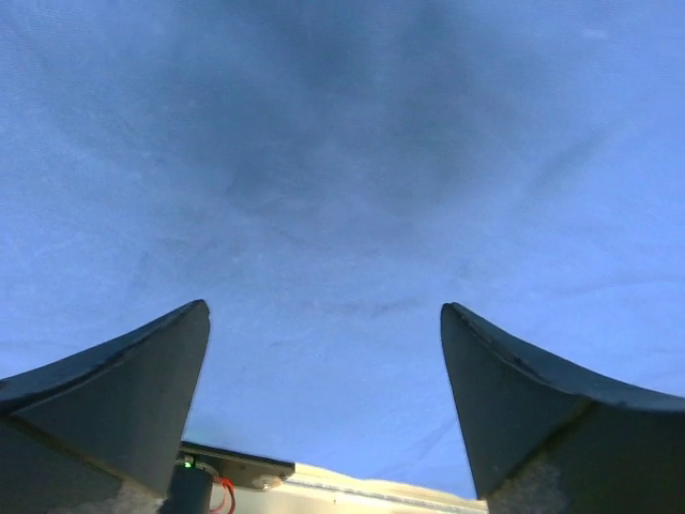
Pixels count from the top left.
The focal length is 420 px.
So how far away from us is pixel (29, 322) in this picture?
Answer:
22.7cm
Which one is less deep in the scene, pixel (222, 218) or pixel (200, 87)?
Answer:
pixel (200, 87)
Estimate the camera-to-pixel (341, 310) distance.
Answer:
22.7cm
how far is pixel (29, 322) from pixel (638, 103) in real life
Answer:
30.2cm
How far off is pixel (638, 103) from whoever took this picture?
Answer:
14.8cm
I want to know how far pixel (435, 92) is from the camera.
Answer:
14.4cm
